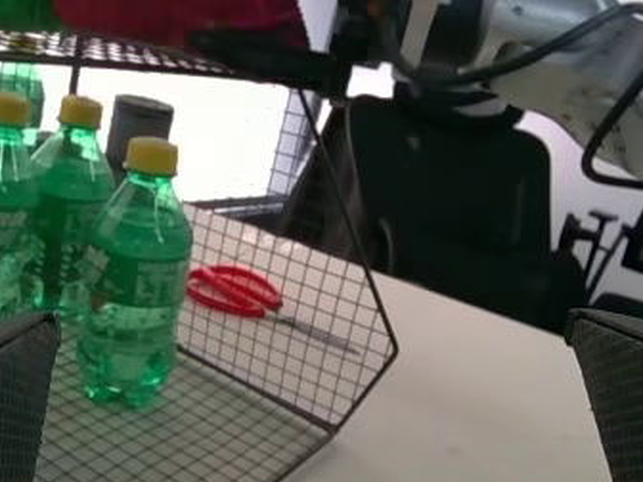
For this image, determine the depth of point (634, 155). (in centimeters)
Roughly 37.5 centimetres.
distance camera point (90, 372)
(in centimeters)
Roughly 42.9 centimetres.
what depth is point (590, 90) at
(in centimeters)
Roughly 36.0 centimetres.
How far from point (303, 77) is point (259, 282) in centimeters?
Roughly 37.9 centimetres.
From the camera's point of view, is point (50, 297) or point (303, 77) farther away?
Point (50, 297).
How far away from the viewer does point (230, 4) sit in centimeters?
Roughly 28.5 centimetres.
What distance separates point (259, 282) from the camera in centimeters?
Roughly 69.5 centimetres.
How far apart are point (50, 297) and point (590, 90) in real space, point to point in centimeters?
Roughly 35.1 centimetres.
